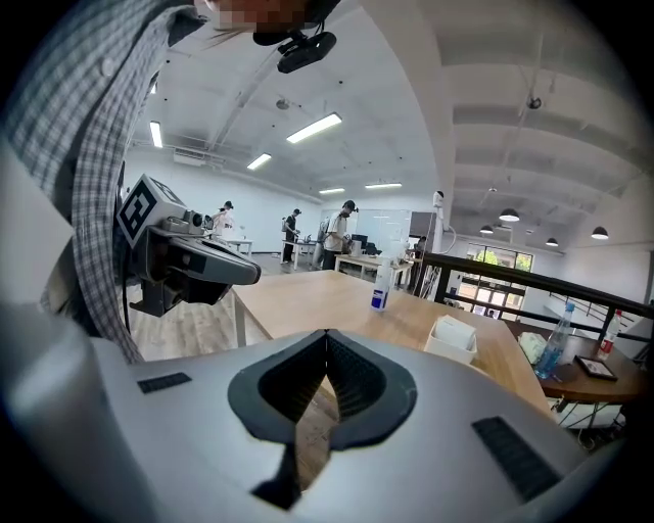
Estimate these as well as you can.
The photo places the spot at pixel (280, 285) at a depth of 0.74 m.
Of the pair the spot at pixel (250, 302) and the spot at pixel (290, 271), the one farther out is the spot at pixel (290, 271).
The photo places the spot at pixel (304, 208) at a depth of 6.23 m.
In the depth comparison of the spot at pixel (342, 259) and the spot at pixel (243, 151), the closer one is the spot at pixel (342, 259).
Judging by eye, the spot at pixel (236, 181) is 4.50 m from the camera.
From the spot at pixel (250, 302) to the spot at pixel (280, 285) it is 0.23 m.
